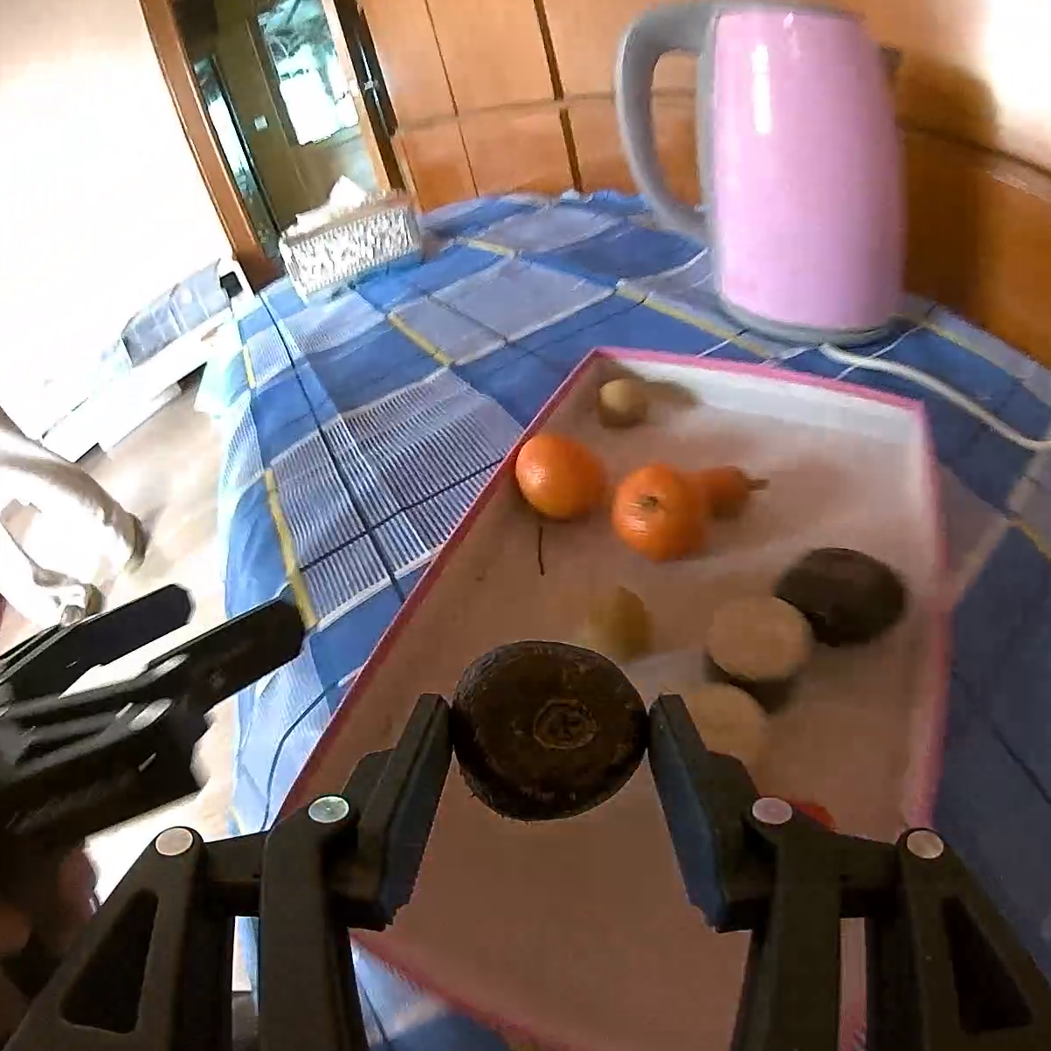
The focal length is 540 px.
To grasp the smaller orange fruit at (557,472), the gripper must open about 4.1 cm.
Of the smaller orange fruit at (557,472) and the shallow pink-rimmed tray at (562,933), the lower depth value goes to the shallow pink-rimmed tray.
